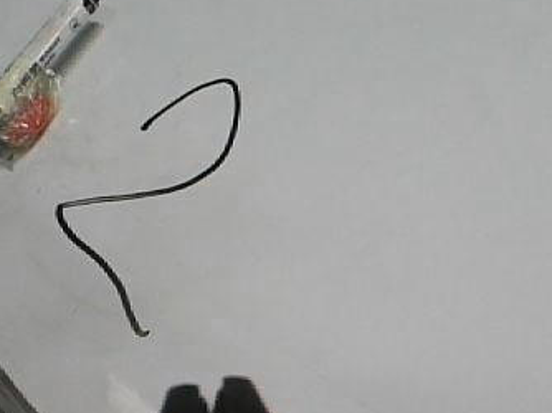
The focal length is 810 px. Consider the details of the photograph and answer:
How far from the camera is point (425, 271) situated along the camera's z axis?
0.295 metres

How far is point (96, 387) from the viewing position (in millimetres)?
318

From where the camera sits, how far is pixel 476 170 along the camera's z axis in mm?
309

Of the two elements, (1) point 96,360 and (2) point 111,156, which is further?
(2) point 111,156

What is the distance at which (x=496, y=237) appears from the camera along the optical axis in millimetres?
293

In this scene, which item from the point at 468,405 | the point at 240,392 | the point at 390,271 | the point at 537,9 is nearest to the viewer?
the point at 240,392

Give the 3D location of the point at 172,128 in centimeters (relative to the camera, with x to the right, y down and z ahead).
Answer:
(-4.8, -3.7, 37.7)

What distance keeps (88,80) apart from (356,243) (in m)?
0.183

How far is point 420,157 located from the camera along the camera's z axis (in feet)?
1.051

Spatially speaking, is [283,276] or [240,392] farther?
[283,276]

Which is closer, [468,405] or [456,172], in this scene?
[468,405]

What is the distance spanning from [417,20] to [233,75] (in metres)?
0.085

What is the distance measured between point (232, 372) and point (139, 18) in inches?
8.28

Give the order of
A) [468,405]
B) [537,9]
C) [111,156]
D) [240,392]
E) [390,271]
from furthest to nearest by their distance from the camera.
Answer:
[111,156]
[537,9]
[390,271]
[468,405]
[240,392]

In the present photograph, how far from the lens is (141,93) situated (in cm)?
39.6

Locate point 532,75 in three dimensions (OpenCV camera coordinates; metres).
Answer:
(0.097, -0.050, 0.321)

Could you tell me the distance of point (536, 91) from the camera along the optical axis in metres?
0.317

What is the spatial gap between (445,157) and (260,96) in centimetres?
9.3

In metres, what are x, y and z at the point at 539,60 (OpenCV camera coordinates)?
(0.100, -0.056, 0.324)

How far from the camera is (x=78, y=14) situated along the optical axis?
413 mm

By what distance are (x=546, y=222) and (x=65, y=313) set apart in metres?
0.194

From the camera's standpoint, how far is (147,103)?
0.391 metres
